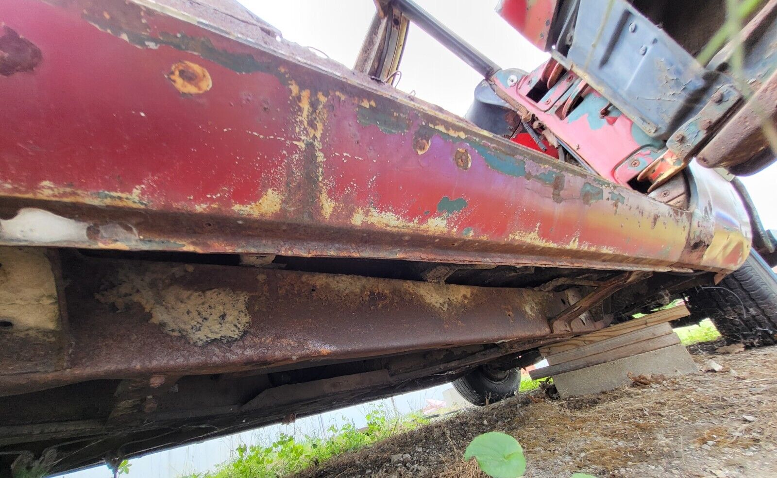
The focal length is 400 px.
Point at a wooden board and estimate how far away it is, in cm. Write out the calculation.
Pixel: (617, 330)
Edges: (541, 353), (687, 309)
Span in pixels = sqrt((687 - 541)^2 + (353 - 309)^2) = 152 px
Real span: about 44.8 cm
Distance from the camera = focal length * real span / span in pixels = 400 * 44.8 / 152 = 117.9 cm
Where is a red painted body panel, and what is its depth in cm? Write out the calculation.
Pixel: (580, 122)
Edges: (499, 72), (645, 165)
Span in pixels = sqrt((645 - 499)^2 + (165 - 72)^2) = 173 px
Real span: about 51.5 cm
Distance from the camera = focal length * real span / span in pixels = 400 * 51.5 / 173 = 119.1 cm
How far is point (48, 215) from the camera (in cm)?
38.9
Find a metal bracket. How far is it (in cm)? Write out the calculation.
Pixel: (594, 299)
Edges: (550, 327), (651, 272)
Span in pixels = sqrt((651 - 550)^2 + (327 - 272)^2) = 115 px
Real span: about 28.4 cm
Distance from the camera = focal length * real span / span in pixels = 400 * 28.4 / 115 = 98.8 cm
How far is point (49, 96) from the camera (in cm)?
37.3
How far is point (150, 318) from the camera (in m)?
0.52
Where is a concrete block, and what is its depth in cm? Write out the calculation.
Pixel: (623, 367)
Edges: (556, 387), (690, 356)
Span in pixels = sqrt((690 - 556)^2 + (387 - 356)^2) = 138 px
Real span: about 39.6 cm
Distance from the camera = focal length * real span / span in pixels = 400 * 39.6 / 138 = 114.8 cm
